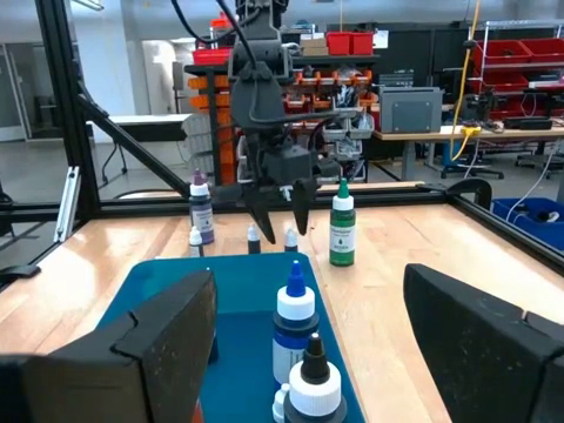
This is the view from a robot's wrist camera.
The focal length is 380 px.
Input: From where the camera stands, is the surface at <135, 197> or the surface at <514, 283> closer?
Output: the surface at <514, 283>
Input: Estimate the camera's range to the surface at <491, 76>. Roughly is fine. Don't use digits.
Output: three thousand five hundred forty-eight millimetres
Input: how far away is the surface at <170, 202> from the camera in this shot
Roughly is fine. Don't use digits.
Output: seven hundred eighty-two millimetres
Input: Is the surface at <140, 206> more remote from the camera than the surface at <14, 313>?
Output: yes
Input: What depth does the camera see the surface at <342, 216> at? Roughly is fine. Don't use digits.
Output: five hundred fifteen millimetres
